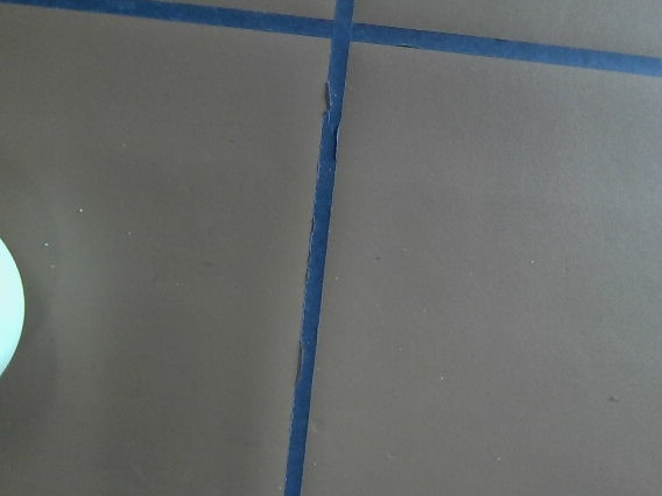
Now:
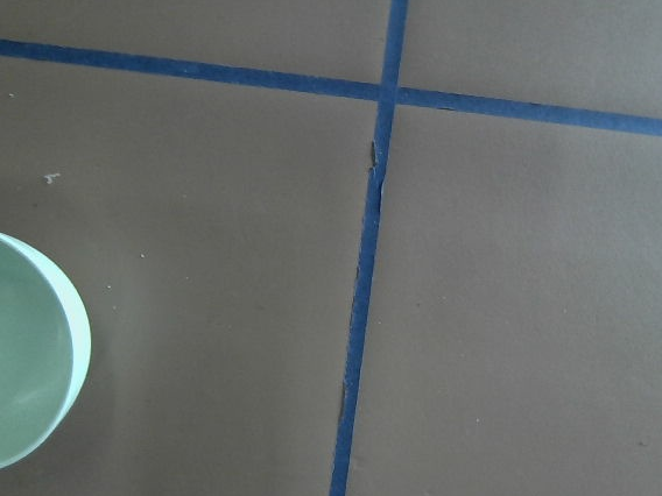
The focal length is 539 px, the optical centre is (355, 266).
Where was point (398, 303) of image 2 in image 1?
[356, 256]
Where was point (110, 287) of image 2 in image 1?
[47, 244]
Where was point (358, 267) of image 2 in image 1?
[313, 218]
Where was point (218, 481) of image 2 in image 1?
[171, 448]
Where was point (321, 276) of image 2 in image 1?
[274, 229]
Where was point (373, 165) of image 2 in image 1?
[327, 109]
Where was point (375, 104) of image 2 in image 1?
[329, 41]
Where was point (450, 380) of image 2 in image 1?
[413, 337]
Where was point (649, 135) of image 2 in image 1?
[622, 73]
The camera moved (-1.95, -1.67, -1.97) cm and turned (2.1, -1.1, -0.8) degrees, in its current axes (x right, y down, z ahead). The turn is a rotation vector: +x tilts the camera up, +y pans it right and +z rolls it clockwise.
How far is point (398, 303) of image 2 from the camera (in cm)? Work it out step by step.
In image 1: (356, 256)
Lens distortion: small
Without the rotation = (356, 256) rotated by (-2.1, 1.1, 0.8) degrees = (366, 276)
Parallax in x = 366 − 398 = -32 px
Pixels from centre = 366 − 355 = 11 px
Depth = (focal length × move right − pixels from centre × move ahead) ÷ parallax = (539 × (-1.95) − 11 × (-1.97)) ÷ (-32) = (-1051.05 − (-21.67)) ÷ (-32) = -1029.38 ÷ (-32) = 32.2 cm
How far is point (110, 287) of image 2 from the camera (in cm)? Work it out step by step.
In image 1: (47, 244)
Lens distortion: small
Without the rotation = (47, 244) rotated by (-2.1, 1.1, 0.8) degrees = (61, 260)
Parallax in x = 61 − 110 = -49 px
Pixels from centre = 61 − 355 = -294 px
Depth = (focal length × move right − pixels from centre × move ahead) ÷ parallax = (539 × (-1.95) − (-294) × (-1.97)) ÷ (-49) = (-1051.05 − 579.18) ÷ (-49) = -1630.23 ÷ (-49) = 33.3 cm
